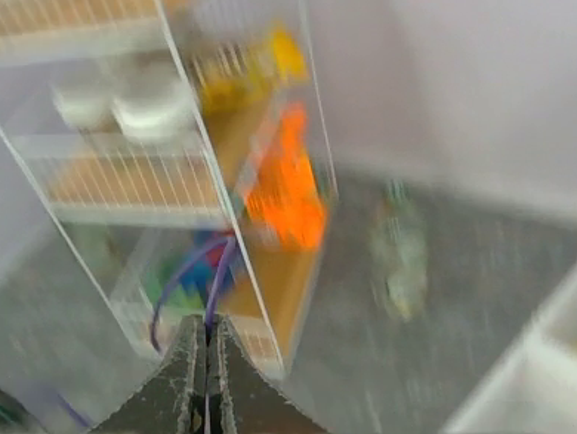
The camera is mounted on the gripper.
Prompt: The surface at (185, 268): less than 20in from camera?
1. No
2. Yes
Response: 1.

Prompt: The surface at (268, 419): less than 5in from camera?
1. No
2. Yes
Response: 2.

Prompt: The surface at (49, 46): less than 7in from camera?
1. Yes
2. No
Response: 2.

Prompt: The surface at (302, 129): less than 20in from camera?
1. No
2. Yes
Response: 1.

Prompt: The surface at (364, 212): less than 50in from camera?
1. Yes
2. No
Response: 1.

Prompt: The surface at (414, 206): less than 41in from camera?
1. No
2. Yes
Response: 2.

